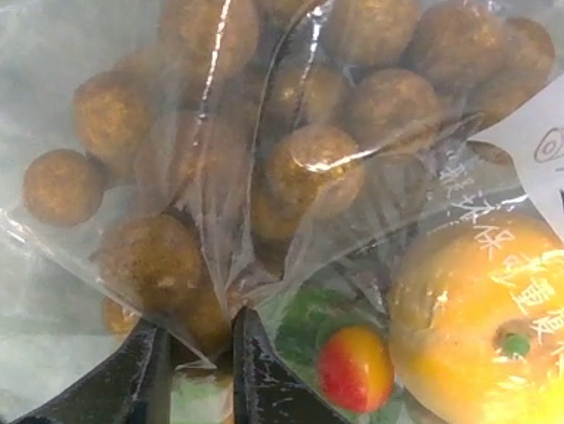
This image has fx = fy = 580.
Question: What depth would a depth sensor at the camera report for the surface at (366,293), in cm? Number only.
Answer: 17.7

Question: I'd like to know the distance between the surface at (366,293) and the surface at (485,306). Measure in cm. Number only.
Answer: 3.7

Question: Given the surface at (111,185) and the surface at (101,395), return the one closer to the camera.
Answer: surface at (101,395)

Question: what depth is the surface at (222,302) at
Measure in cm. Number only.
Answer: 13.9

